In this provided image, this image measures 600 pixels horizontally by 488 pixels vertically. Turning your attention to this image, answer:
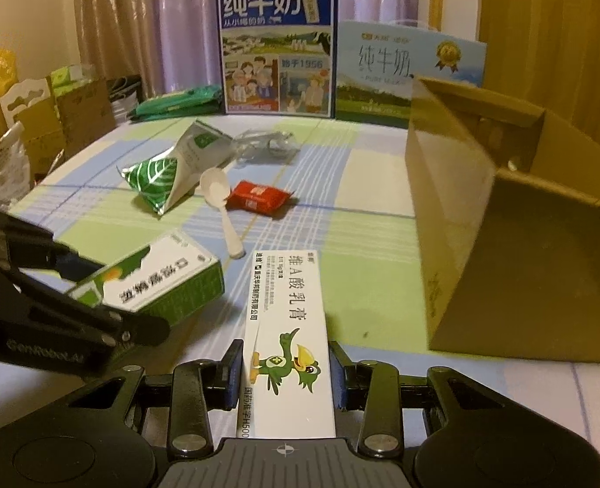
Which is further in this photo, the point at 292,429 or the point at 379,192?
the point at 379,192

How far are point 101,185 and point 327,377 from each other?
0.430m

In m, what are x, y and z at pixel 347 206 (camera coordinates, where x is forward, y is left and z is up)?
(0.348, -0.051, 0.040)

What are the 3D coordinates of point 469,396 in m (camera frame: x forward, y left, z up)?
(0.071, -0.045, -0.039)

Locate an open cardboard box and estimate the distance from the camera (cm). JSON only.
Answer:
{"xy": [505, 251], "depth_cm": 14.7}

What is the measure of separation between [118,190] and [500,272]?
1.405 feet

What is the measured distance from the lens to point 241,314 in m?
0.228

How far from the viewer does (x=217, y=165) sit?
41.1 centimetres

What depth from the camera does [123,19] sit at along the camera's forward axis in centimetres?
125.1

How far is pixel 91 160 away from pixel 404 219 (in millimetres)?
503

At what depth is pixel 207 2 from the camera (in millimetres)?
1179

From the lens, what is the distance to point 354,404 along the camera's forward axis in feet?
0.317

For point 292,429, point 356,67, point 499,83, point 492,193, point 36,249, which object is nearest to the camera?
point 292,429

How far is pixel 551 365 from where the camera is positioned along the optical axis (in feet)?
0.597

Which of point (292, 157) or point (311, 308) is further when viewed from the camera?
point (292, 157)

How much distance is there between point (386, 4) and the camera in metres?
1.090

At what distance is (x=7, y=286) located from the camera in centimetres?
9.2

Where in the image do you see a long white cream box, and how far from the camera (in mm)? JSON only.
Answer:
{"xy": [286, 317], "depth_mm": 142}

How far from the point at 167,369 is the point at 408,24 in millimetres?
1497
